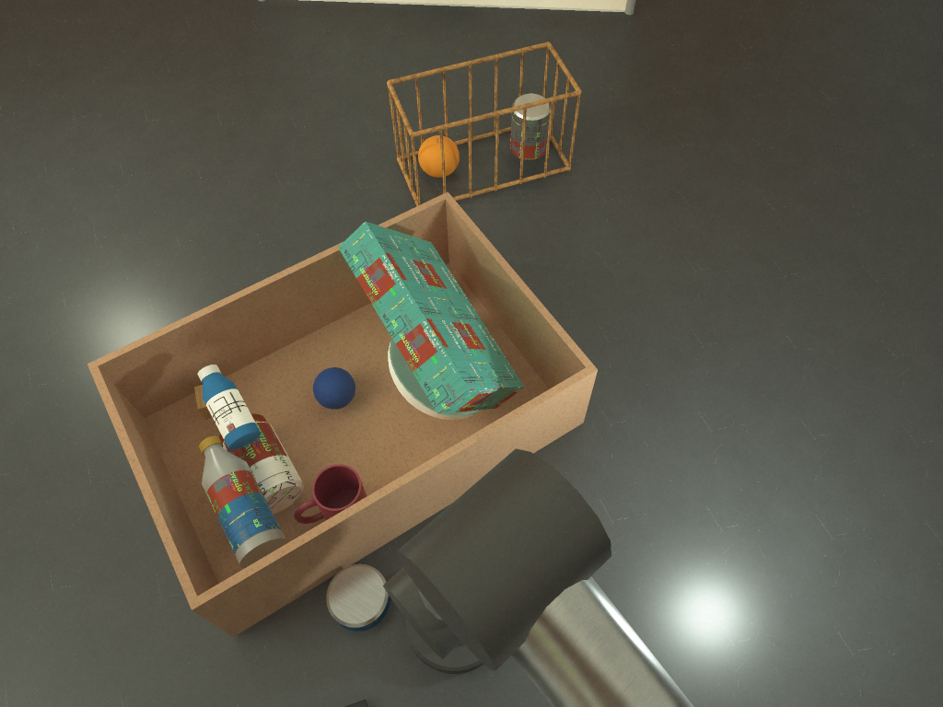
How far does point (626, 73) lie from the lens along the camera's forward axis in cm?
160.6

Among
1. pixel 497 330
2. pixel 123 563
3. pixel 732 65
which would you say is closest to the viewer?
pixel 123 563

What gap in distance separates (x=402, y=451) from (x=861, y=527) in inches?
27.19

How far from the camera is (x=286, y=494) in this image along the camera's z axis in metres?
1.064

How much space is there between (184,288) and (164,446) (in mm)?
310

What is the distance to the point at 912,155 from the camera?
146.8 centimetres

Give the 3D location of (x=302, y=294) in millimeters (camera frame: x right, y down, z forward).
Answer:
(-269, -95, 1172)

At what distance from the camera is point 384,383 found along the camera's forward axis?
1.210 meters

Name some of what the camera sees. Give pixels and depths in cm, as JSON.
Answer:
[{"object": "bottle", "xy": [227, 409], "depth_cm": 103.5}, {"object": "mug", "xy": [332, 492], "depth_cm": 110.0}]

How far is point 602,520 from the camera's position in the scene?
1089 mm

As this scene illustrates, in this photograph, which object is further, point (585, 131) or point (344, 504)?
point (585, 131)

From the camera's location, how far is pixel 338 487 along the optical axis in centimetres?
109.7

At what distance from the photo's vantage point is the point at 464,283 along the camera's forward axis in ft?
4.311

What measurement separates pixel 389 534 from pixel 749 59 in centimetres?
129.9

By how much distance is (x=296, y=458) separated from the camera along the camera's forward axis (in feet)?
3.750

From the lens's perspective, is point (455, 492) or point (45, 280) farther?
point (45, 280)

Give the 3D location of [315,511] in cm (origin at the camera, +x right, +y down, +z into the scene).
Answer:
(-23.3, 23.6, 109.9)

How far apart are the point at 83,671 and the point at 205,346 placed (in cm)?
47.6
